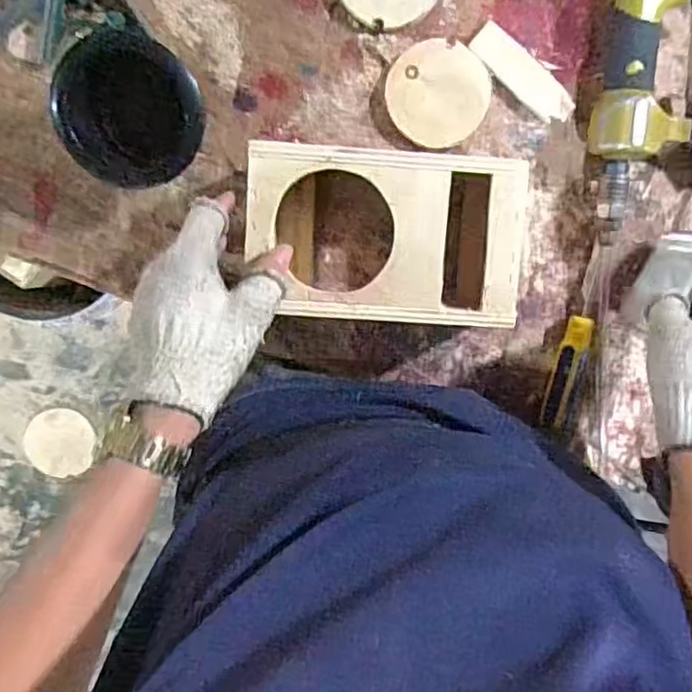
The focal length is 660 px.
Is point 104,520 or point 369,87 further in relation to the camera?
point 369,87

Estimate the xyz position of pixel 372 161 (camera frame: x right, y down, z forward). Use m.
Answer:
(0.019, -0.128, 0.458)

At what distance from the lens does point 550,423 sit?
1.779 ft

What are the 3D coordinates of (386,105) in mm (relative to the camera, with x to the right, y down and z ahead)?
(34, -192, 527)

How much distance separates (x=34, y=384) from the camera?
1.31m

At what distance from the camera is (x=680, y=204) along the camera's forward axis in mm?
527

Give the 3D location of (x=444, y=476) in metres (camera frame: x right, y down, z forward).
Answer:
(0.051, 0.067, 0.338)

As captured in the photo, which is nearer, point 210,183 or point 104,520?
point 104,520

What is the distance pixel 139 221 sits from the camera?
0.56 metres

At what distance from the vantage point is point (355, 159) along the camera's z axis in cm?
45.8

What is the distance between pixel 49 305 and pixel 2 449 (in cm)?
42.9

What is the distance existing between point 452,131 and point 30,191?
1.113ft

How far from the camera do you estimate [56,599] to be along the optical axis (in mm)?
359

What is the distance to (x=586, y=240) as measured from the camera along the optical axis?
0.54 metres

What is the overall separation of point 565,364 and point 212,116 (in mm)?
348

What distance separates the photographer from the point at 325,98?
53.1 centimetres

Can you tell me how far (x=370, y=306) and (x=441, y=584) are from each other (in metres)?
0.24

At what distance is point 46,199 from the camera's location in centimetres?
55.1

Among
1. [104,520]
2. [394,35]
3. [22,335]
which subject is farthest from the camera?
[22,335]

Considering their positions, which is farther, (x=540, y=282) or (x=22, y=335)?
(x=22, y=335)

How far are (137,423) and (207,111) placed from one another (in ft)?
0.88

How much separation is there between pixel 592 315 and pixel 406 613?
348 millimetres

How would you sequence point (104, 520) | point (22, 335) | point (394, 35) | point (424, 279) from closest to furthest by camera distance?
point (104, 520) < point (424, 279) < point (394, 35) < point (22, 335)
